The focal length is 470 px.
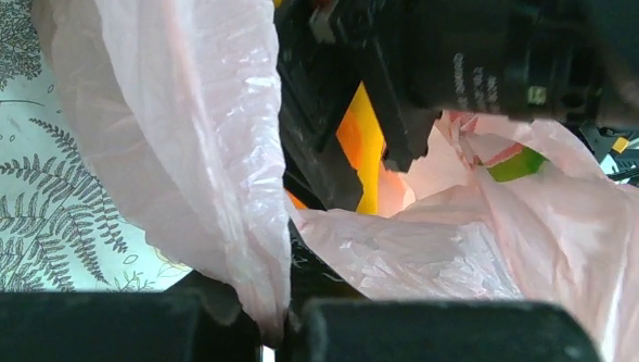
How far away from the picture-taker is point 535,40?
5.36 inches

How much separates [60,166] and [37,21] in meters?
0.089

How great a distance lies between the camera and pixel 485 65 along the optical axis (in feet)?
0.481

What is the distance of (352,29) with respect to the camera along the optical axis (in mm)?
136

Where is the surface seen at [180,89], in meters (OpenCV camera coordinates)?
(-0.032, -0.021, 0.103)

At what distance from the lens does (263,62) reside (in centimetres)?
11.0

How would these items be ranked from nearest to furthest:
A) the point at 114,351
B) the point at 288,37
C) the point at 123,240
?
the point at 114,351 < the point at 288,37 < the point at 123,240

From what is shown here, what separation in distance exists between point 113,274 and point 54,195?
0.062 m

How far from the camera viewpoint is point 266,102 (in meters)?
0.107

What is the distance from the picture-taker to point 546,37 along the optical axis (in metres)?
0.135

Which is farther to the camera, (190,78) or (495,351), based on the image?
(190,78)

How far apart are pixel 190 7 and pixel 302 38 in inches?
1.63

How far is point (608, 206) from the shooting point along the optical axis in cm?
23.1

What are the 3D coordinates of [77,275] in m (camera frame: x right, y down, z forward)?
(-0.151, 0.059, 0.279)

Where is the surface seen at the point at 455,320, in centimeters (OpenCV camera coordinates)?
(1.0, 1.0, 3.5)

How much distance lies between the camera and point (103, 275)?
28.5cm

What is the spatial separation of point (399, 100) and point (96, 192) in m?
0.211

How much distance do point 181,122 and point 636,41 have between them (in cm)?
10.9

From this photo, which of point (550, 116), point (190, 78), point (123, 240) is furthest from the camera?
point (123, 240)

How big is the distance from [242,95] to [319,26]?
44 millimetres

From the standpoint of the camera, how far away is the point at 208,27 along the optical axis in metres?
0.106

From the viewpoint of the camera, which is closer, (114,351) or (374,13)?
(114,351)

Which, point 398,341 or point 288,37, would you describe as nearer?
point 398,341
